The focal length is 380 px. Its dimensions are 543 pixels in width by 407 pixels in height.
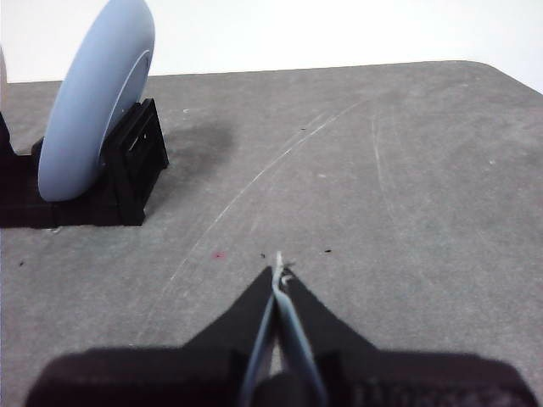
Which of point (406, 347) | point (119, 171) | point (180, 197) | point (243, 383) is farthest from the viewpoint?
point (180, 197)

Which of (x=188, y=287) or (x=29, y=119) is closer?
(x=188, y=287)

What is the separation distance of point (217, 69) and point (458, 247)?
0.584 m

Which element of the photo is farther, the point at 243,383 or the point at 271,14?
the point at 271,14

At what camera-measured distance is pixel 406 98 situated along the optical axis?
597 mm

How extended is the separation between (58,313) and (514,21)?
0.840 metres

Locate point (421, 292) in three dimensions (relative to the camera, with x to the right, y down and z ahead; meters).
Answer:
(0.102, 0.065, 0.275)

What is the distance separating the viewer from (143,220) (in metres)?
0.357

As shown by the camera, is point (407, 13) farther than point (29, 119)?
Yes

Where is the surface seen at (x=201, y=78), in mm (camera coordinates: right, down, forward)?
(-143, -232, 716)

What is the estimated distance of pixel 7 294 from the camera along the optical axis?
28.2 cm

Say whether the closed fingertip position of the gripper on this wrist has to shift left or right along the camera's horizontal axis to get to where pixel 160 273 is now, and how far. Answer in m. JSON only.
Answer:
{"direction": "left", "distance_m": 0.091}

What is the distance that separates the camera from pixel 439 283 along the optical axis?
0.924 feet

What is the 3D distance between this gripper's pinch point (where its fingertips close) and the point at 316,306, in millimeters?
36

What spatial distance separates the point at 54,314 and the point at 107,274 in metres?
0.044

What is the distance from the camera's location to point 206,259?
0.310 metres

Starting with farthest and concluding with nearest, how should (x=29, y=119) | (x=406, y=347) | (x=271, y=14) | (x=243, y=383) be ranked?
(x=271, y=14)
(x=29, y=119)
(x=406, y=347)
(x=243, y=383)

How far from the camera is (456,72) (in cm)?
70.0

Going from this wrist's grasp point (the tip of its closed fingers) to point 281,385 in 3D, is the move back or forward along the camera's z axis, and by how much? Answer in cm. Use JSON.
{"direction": "back", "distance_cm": 1.7}

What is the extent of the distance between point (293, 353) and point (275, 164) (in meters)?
0.352

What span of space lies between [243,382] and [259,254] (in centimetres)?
24.2

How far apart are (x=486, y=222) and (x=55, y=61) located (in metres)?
0.763

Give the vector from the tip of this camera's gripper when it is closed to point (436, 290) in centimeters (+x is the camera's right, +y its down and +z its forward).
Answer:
(11.4, 3.8, 14.3)

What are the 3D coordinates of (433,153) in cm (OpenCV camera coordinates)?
(18.1, -5.8, 44.8)

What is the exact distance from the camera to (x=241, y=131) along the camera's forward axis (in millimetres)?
518

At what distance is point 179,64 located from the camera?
73.3 cm

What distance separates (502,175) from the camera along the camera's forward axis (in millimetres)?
403
